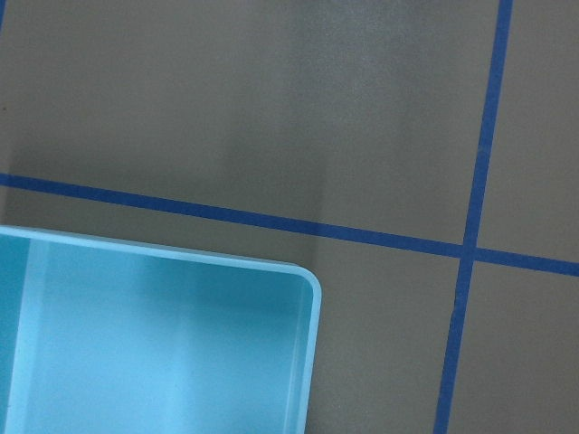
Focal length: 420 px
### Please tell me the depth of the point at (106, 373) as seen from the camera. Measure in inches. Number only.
13.1

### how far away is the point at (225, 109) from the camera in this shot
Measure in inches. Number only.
13.0

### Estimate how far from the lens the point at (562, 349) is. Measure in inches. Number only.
12.4

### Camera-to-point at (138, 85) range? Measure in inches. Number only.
13.2

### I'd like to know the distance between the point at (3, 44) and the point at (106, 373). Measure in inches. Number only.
11.1

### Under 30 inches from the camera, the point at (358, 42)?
Yes

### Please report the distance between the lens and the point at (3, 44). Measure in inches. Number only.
13.4

